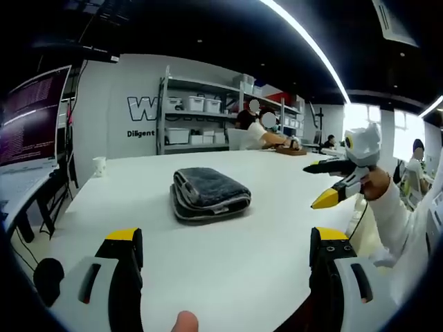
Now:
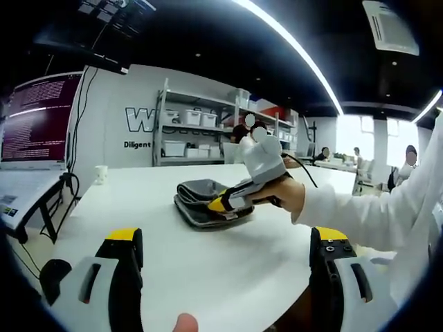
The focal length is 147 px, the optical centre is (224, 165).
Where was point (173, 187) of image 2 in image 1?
[172, 176]
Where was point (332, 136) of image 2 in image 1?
[339, 124]
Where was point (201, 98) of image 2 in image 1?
[204, 84]
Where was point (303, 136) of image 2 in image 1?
[310, 123]
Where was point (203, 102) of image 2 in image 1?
[207, 88]
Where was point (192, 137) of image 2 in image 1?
[196, 124]
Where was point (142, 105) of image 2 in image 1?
[145, 94]
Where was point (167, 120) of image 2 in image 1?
[170, 107]
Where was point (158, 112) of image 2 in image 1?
[161, 100]
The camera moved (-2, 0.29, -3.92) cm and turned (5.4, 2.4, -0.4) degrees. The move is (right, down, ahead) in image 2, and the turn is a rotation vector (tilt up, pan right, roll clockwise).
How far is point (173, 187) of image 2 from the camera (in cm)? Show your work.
Match in image 1: (172, 176)
Lens distortion: small
Without the rotation = (172, 176) rotated by (-5.4, -2.4, 0.4) degrees = (164, 190)
Parallax in x = 164 - 173 = -9 px, too small to triangulate
Depth by eye ≈ 62.9 cm
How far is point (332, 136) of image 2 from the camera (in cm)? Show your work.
Match in image 1: (339, 124)
Lens distortion: too large to triangulate
Depth by eye ≈ 468.2 cm
